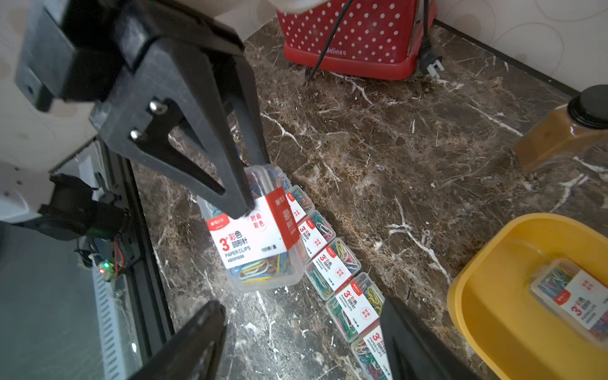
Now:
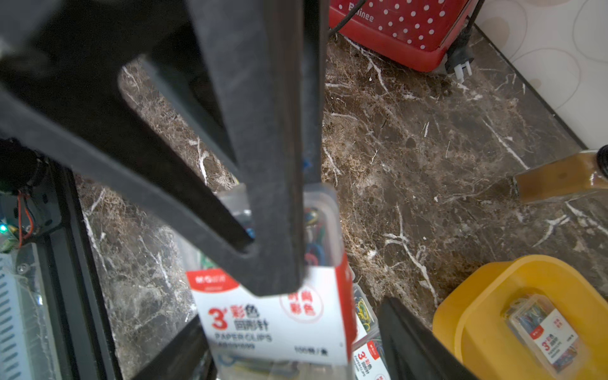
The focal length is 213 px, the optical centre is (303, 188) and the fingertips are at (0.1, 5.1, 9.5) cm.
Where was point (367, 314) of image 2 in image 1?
[378, 299]
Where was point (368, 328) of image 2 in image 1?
[379, 312]
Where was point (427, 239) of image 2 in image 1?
[429, 223]
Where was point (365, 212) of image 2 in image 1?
[367, 209]
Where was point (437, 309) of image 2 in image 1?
[449, 287]
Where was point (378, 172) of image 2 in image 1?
[374, 172]
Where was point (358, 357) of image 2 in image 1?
[373, 339]
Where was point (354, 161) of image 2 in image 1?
[351, 167]
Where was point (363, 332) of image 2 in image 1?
[375, 315]
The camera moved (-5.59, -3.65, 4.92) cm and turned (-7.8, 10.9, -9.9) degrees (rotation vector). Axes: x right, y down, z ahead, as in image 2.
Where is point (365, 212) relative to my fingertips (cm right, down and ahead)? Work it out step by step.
Match in image 1: (367, 209)
Lens distortion: small
With the camera's turn undone = (367, 209) rotated by (7.8, -10.9, 9.9) degrees = (323, 187)
Parallax in x = 323 - 365 = -42 px
Pixels from centre = 323 - 303 = 20 px
Depth = (focal length · move right - pixels from centre · move ahead) / parallax = (213 · (-5.59) - 20 · 4.92) / (-42) = (-1190.67 - 98.4) / (-42) = -1289.07 / (-42) = 30.7 cm
Right of the camera ≈ 9.0 cm
Down from the camera ≈ 3.2 cm
From the fingertips = (right, down, depth) - fingertips = (9.0, 3.2, 30.7) - (0.1, 5.1, 9.5) = (8.9, -1.9, 21.2) cm
If I closed now, would that point be between the fingertips? no
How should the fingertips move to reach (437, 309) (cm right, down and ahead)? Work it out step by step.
Match in image 1: (449, 287)
Lens distortion: small
With the camera's turn undone = (449, 287) rotated by (7.8, -10.9, 9.9) degrees = (377, 263)
Parallax in x = 377 - 437 = -60 px
Pixels from centre = 377 - 303 = 74 px
Depth = (focal length · move right - pixels from centre · move ahead) / parallax = (213 · (-5.59) - 74 · 4.92) / (-60) = (-1190.67 - 364.08) / (-60) = -1554.75 / (-60) = 25.9 cm
Right of the camera ≈ 16.4 cm
Down from the camera ≈ 13.8 cm
From the fingertips = (right, down, depth) - fingertips = (16.4, 13.8, 25.9) - (0.1, 5.1, 9.5) = (16.3, 8.7, 16.4) cm
If I closed now, would that point be between the fingertips? no
